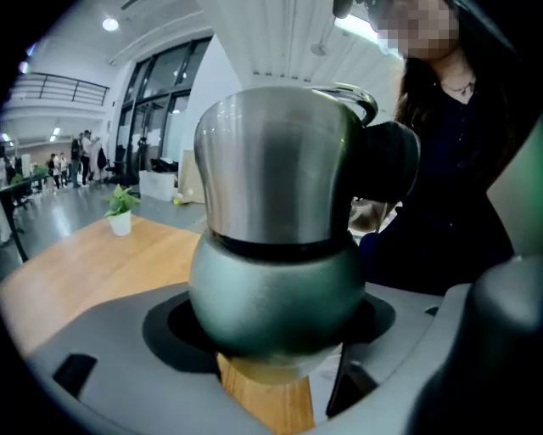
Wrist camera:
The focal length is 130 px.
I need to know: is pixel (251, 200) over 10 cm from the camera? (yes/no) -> no
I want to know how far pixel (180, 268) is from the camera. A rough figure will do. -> 32 cm
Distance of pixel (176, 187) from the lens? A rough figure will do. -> 230 cm
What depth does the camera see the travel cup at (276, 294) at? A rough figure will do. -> 5 cm
